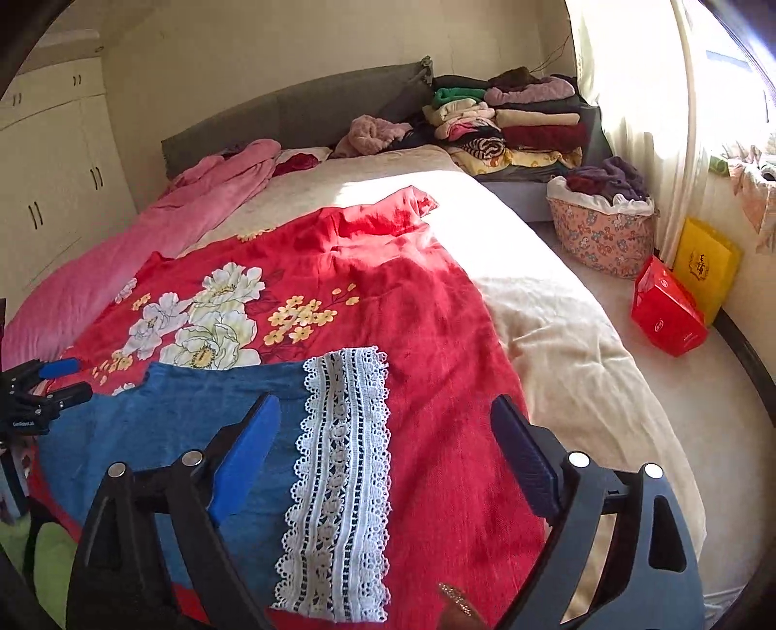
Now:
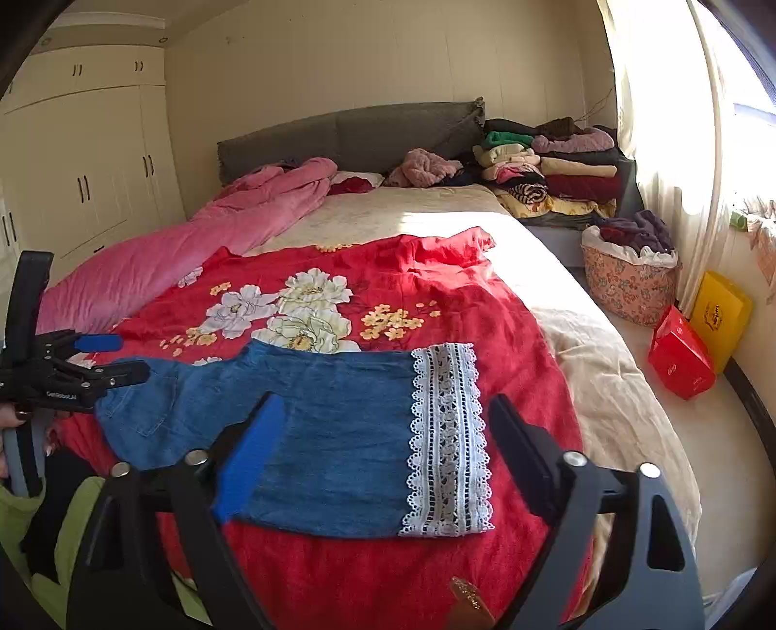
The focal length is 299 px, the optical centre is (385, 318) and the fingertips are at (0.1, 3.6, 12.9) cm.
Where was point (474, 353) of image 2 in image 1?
[380, 359]
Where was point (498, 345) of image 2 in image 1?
[423, 340]
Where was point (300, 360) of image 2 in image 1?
[195, 381]
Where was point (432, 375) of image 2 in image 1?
[327, 394]
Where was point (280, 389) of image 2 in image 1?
[171, 421]
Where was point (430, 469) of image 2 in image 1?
[307, 528]
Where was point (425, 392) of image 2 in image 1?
[317, 419]
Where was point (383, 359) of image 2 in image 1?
[272, 376]
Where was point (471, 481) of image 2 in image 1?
[353, 557]
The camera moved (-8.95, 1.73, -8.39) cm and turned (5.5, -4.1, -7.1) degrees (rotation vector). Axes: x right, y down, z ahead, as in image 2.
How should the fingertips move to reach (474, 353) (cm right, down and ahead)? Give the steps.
Match in image 1: (380, 359)
Lens distortion: small
Without the rotation = (380, 359) rotated by (-5.5, 4.1, 7.1) degrees = (395, 389)
Disparity in x = 395 - 474 = -79 px
Pixels from centre = 395 - 385 = 10 px
Depth = (focal length · move right - pixels from centre · move ahead) / disparity = (299 · (-8.95) - 10 · (-8.39)) / (-79) = (-2676.05 - (-83.9)) / (-79) = -2592.15 / (-79) = 32.8 cm
Right of the camera ≈ 10.2 cm
Down from the camera ≈ 4.0 cm
Offset = (right, down, depth) - fingertips = (10.2, 4.0, 32.8) - (0.1, 3.6, 12.9) = (10.1, 0.4, 19.9) cm
Between the fingers? no
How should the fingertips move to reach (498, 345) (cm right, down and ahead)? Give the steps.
Match in image 1: (423, 340)
Lens distortion: too large to triangulate
Estimated depth ≈ 34.8 cm
Right of the camera ≈ 13.9 cm
Down from the camera ≈ 3.3 cm
Offset = (right, down, depth) - fingertips = (13.9, 3.3, 34.8) - (0.1, 3.6, 12.9) = (13.8, -0.3, 21.9) cm
Between the fingers? no
